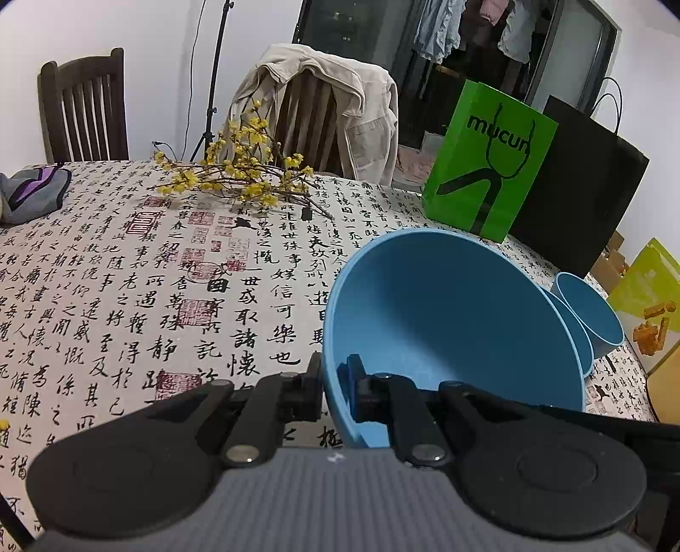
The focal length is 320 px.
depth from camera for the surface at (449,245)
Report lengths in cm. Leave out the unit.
18

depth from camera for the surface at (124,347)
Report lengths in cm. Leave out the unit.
24

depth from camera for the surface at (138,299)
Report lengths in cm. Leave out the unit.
28

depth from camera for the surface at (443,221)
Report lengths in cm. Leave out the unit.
58

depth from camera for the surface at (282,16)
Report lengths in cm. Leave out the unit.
124

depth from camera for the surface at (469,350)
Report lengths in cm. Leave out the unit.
20

